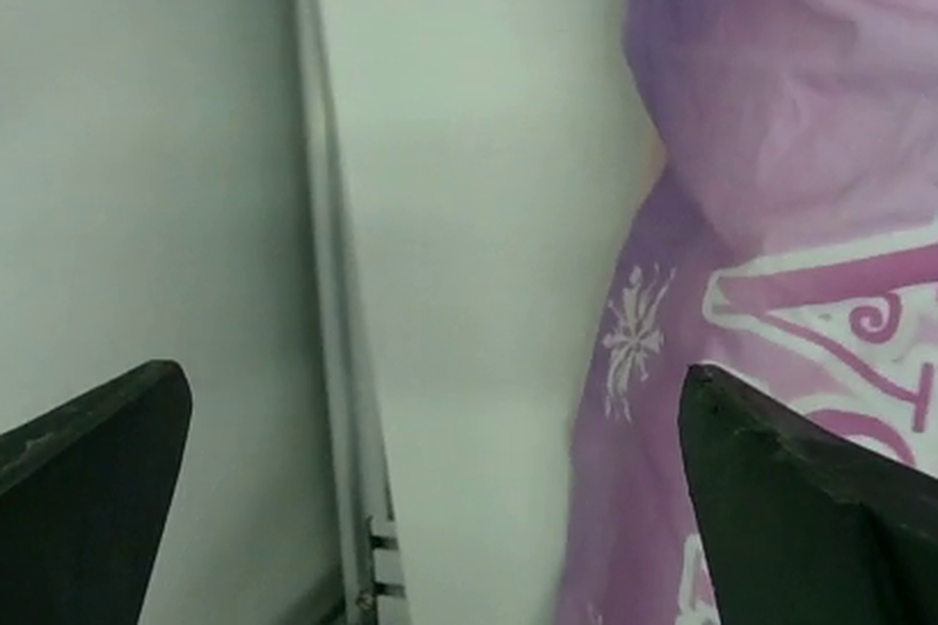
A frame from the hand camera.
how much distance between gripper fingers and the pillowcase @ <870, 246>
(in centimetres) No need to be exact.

15

